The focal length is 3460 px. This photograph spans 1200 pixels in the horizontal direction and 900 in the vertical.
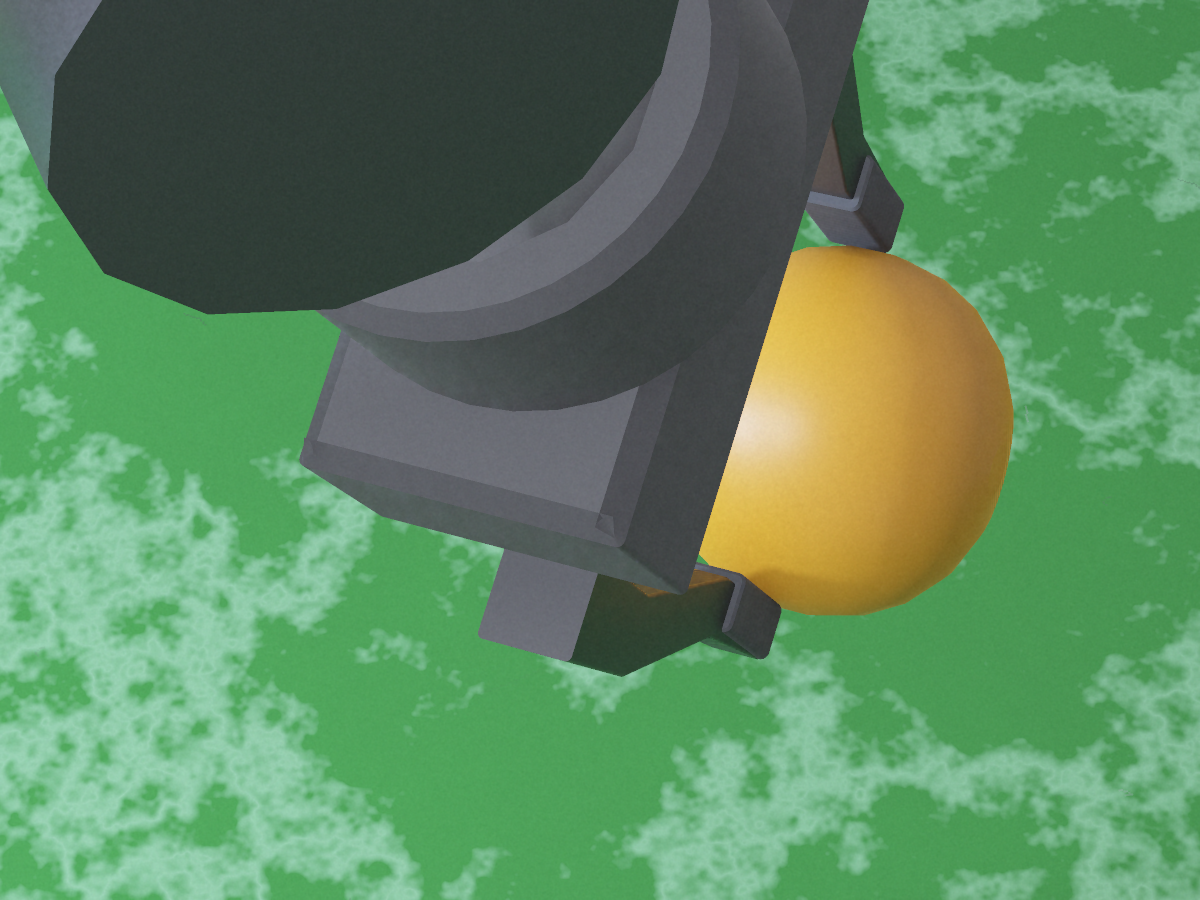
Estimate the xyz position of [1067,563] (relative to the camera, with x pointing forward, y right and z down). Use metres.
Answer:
(0.811, 0.110, 0.027)

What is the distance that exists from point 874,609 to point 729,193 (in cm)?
17.8

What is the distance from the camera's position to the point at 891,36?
912mm

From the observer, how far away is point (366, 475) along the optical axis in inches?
19.03

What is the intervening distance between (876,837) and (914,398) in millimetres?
208

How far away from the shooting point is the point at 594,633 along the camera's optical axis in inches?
20.45

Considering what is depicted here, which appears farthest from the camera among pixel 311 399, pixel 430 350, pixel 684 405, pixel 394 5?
pixel 311 399

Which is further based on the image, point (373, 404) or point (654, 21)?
point (373, 404)

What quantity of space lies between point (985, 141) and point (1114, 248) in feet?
0.154

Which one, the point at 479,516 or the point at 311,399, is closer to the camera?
the point at 479,516

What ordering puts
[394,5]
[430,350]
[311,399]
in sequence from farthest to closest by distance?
[311,399] → [430,350] → [394,5]

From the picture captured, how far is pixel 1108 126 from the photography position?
89.1 cm

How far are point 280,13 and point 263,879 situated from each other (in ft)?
1.457

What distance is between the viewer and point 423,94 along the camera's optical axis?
0.366m

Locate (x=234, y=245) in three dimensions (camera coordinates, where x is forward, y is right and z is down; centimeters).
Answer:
(37.2, -3.9, -2.2)

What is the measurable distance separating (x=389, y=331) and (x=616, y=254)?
0.032 meters

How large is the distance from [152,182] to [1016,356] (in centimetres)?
51.1

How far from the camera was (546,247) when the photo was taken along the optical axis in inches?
17.17

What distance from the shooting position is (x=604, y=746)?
2.577 ft

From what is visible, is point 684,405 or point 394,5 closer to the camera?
point 394,5

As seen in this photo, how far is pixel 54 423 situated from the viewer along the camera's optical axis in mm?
844

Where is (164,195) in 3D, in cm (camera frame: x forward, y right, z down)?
(36.1, -4.5, -2.7)

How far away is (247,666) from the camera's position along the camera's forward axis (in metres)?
0.801
